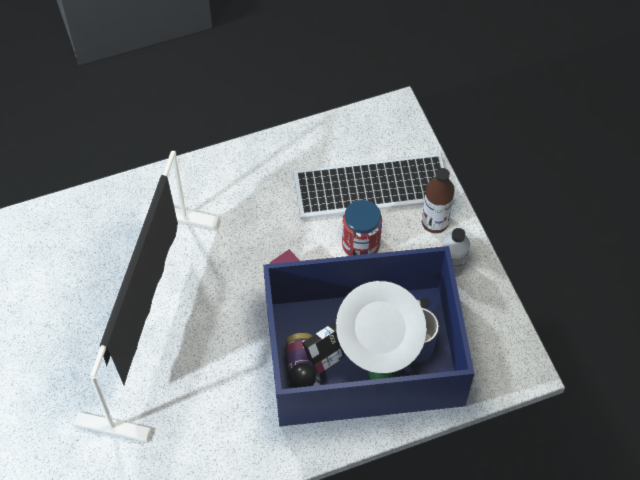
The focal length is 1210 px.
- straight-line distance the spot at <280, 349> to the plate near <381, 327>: 0.25 meters.
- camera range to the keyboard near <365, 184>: 2.85 meters.
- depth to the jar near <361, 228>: 2.66 meters.
